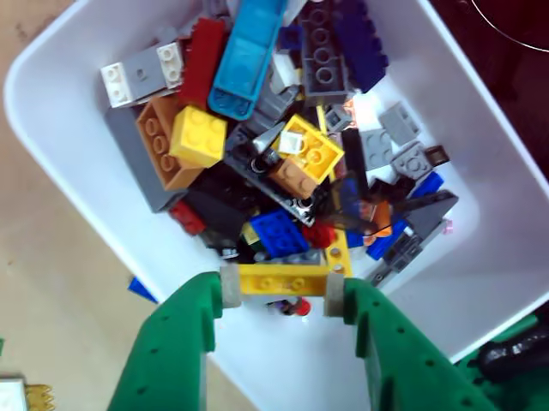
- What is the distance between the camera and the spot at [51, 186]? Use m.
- about 0.18 m
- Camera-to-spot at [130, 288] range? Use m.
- about 0.19 m
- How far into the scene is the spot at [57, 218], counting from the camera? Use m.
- about 0.19 m
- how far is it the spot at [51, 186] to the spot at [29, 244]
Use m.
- about 0.05 m
